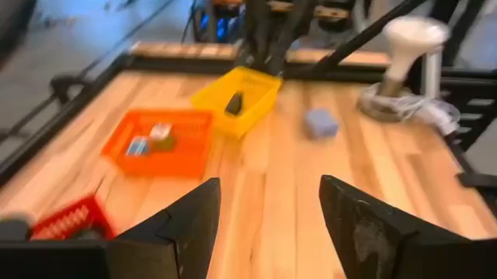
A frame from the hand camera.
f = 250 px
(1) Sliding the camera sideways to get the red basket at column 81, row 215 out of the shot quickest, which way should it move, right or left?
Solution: right
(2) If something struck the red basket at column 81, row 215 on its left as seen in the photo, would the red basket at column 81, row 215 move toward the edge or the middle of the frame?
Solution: the middle
